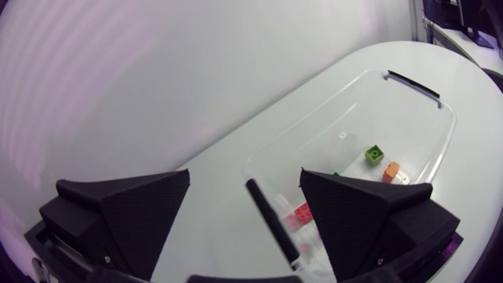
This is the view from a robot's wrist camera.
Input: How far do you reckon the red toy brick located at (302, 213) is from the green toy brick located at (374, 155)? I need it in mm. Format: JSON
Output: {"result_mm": 191}
